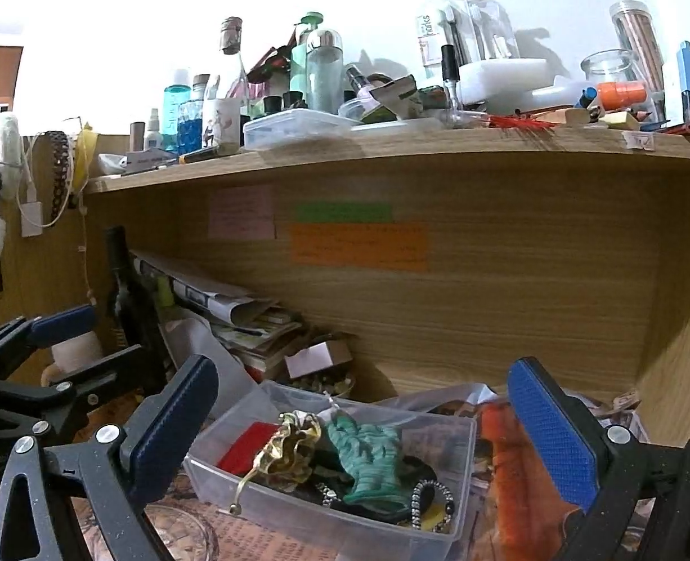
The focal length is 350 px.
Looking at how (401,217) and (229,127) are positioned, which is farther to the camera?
(401,217)

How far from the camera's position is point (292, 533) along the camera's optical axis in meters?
0.26

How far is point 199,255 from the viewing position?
60.8cm

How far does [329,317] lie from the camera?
0.52m

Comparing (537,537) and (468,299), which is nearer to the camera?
(537,537)

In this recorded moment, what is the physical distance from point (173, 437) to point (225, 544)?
10.87 inches

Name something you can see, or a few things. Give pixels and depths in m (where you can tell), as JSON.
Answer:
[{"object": "gold scrunchie", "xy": [290, 446], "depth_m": 0.281}, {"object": "green scrunchie", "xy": [371, 460], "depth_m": 0.277}, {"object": "red cloth", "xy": [247, 446], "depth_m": 0.318}, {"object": "clear plastic box", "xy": [315, 516]}]

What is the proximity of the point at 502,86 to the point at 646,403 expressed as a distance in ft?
1.34

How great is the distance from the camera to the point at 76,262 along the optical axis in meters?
0.41

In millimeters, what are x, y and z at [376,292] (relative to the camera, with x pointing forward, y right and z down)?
(479, 44, 16)

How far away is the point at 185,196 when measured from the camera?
588 millimetres

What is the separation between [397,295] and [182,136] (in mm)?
341

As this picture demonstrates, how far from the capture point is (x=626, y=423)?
1.087ft

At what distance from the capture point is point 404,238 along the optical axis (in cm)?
44.3

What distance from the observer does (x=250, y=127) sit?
0.23 meters

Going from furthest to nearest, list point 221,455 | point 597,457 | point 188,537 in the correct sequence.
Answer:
1. point 221,455
2. point 188,537
3. point 597,457

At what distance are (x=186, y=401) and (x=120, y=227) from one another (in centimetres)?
39.5

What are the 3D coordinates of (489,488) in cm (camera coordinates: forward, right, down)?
(30.3, 15.2, 22.6)
